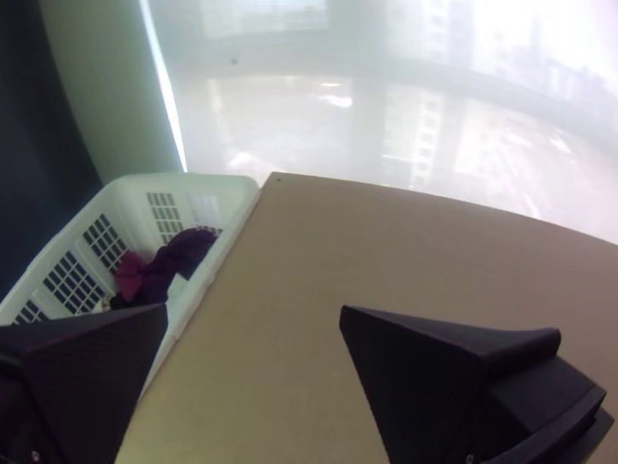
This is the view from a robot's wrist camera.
Please report the distance between the lens and the surface at <218, 352>. Use m.

0.299 m

Distance of the surface at <21, 125> from the lens in m?

0.645 m

How far away from the viewer does the surface at <381, 241> sit in m?

0.426 m

Guess how far the surface at <162, 220> is from the lens. Use m.

0.643 m

How much farther away does the surface at <461, 98> sit than the surface at <105, 334> in m?

0.514 m

Depth estimate for the surface at <408, 101>, please. Use m.

0.615 m

